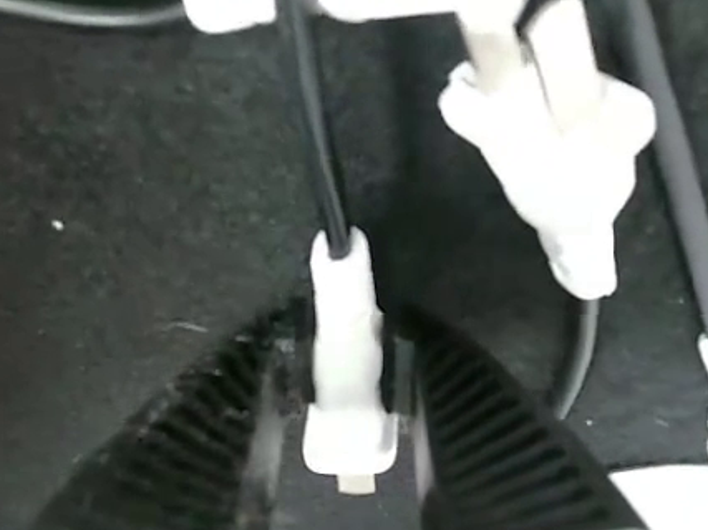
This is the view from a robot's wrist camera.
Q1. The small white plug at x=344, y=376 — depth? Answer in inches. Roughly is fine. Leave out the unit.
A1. 5

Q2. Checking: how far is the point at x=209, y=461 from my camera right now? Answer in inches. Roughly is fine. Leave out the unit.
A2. 4

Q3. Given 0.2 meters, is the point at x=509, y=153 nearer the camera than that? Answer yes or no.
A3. yes

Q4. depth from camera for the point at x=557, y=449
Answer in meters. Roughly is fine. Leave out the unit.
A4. 0.10

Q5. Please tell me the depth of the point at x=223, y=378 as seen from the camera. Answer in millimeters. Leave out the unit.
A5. 111

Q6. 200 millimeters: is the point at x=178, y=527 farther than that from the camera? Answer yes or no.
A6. no

